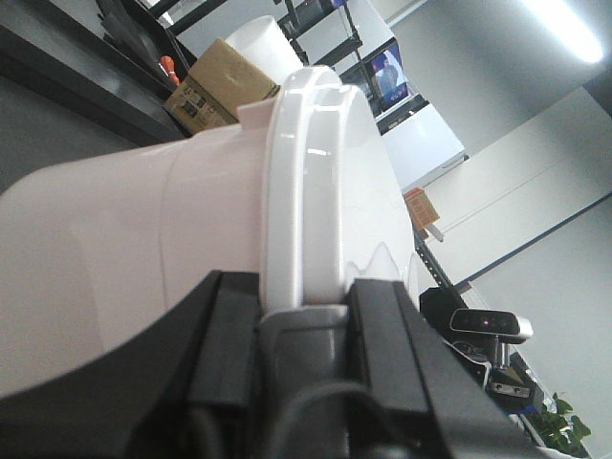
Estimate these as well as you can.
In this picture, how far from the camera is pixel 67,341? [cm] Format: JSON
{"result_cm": 15.2}
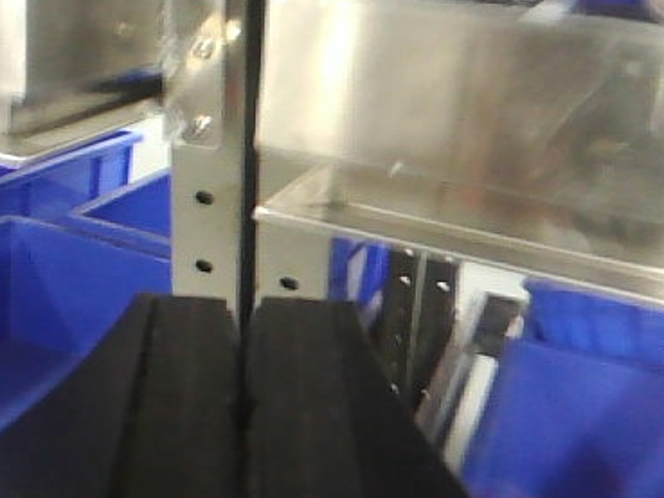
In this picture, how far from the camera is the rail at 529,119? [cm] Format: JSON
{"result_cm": 32.8}
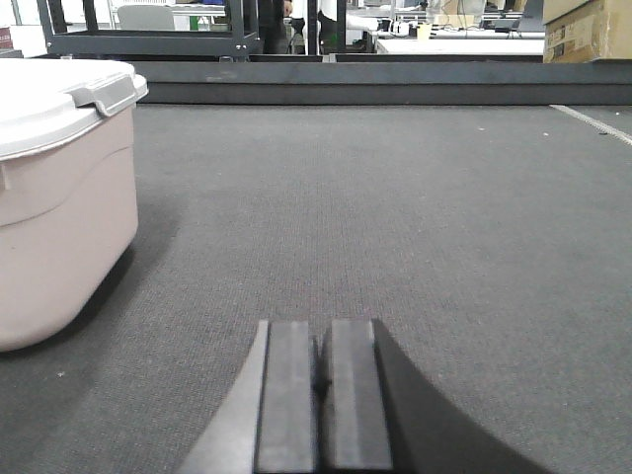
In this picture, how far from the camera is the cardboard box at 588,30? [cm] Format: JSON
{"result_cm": 92.0}
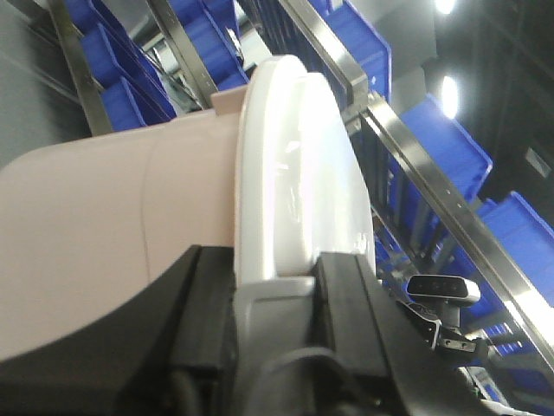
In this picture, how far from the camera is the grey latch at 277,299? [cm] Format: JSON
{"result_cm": 9.7}
